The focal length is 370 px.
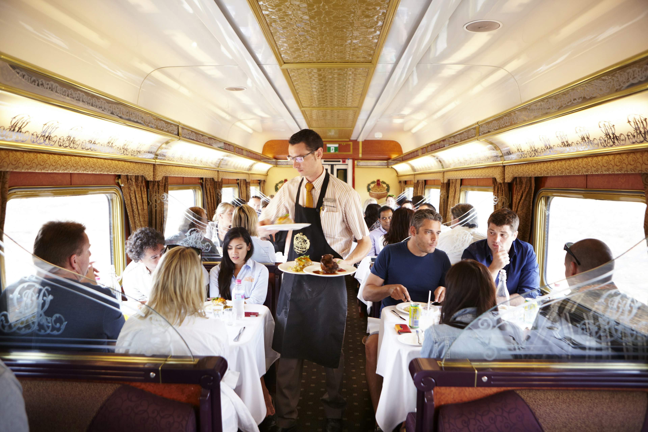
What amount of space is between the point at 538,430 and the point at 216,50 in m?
4.17

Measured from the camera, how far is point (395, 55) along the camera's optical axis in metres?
3.74

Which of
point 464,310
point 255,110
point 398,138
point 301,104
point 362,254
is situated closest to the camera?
point 464,310

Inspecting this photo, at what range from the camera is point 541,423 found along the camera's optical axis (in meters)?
1.55

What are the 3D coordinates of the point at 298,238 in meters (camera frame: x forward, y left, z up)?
(2.94, 0.20, -0.17)

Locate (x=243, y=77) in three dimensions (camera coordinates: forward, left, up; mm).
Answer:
(5090, 1106, 1903)

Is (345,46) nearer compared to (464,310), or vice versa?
(464,310)

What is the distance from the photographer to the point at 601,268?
1545 millimetres

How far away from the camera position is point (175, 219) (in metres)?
5.79

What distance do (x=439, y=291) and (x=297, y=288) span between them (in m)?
1.18

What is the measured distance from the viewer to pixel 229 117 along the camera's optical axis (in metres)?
7.94

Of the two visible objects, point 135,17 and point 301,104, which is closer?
point 135,17

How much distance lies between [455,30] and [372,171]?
32.6 feet

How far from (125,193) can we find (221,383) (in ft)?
11.1

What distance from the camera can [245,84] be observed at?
216 inches

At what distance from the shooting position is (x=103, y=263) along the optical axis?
4.52m

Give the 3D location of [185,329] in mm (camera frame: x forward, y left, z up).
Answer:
(2129, 797, -650)

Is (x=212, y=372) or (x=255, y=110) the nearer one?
(x=212, y=372)

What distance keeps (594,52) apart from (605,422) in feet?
9.10

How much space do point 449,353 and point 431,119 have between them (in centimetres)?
716

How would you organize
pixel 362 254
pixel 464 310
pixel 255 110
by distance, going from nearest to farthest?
1. pixel 464 310
2. pixel 362 254
3. pixel 255 110

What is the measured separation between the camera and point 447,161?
7.75 metres

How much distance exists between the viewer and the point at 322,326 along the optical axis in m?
2.85
